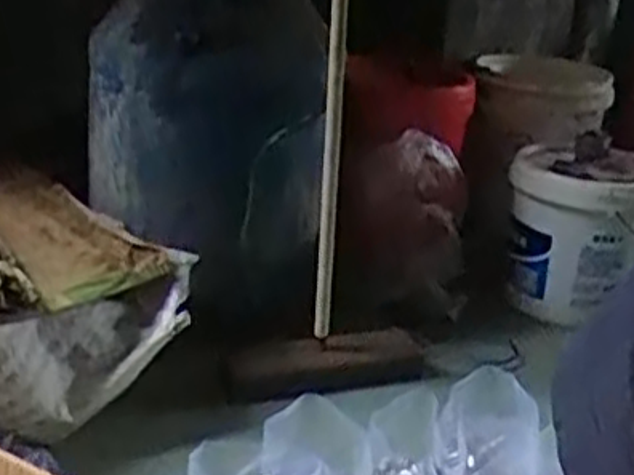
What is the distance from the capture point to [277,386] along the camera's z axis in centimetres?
139.9

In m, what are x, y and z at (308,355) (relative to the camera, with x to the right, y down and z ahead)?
(-0.013, 0.180, 1.446)

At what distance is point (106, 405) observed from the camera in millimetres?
1219

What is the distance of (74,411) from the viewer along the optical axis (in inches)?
46.52

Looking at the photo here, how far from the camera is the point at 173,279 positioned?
1290mm

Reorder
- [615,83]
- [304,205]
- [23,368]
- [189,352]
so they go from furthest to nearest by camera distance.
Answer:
[615,83]
[304,205]
[189,352]
[23,368]

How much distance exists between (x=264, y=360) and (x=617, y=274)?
0.644m

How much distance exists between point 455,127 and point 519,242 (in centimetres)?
24.4

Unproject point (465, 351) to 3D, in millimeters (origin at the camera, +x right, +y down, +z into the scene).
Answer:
(244, 187, 1561)

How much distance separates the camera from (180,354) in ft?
4.322

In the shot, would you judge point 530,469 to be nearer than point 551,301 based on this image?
Yes

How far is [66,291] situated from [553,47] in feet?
4.466

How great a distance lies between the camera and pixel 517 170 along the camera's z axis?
1646mm

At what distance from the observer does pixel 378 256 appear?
5.159 feet

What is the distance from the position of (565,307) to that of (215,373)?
62.0 centimetres

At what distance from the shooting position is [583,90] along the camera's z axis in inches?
77.62

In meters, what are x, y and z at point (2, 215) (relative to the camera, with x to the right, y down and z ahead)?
(-0.434, -0.031, 1.318)

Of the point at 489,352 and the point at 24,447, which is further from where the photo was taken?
the point at 489,352

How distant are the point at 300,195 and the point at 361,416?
355 mm

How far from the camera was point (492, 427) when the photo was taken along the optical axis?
1.020 metres

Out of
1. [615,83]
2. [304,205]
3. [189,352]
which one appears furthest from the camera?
[615,83]

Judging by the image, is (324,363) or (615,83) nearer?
(324,363)

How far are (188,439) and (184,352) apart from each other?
11.9cm
